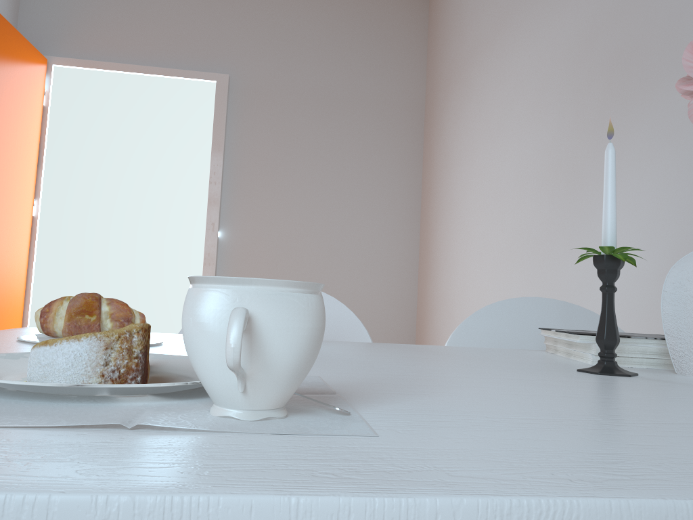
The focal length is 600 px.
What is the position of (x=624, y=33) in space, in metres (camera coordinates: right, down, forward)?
(0.79, -0.58, 1.59)

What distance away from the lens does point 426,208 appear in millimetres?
3285

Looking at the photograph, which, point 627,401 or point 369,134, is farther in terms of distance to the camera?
point 369,134

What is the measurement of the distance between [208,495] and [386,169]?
3269mm

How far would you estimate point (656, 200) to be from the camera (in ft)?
4.67

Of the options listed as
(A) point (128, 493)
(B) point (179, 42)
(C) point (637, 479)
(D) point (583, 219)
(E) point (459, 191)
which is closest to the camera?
(A) point (128, 493)

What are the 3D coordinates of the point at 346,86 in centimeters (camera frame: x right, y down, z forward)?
(10, -94, 339)

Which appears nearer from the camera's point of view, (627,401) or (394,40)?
(627,401)

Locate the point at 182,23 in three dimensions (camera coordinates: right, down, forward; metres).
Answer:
(-0.80, -1.26, 3.29)

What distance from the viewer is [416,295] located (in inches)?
132

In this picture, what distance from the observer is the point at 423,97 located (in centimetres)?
345

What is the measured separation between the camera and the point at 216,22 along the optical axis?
10.9 feet

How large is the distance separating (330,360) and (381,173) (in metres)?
2.80

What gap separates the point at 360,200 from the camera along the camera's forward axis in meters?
3.35

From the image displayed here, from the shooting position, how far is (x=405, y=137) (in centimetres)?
342

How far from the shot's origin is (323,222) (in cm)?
331

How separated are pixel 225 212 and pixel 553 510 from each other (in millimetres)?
3124

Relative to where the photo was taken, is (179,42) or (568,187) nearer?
(568,187)

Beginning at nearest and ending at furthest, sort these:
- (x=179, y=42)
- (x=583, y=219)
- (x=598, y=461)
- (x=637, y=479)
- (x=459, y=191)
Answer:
(x=637, y=479) < (x=598, y=461) < (x=583, y=219) < (x=459, y=191) < (x=179, y=42)

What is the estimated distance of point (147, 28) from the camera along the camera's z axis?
3262 millimetres

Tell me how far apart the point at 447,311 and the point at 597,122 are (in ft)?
4.35

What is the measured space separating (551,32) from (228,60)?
1.87m

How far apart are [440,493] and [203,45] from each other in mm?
3409
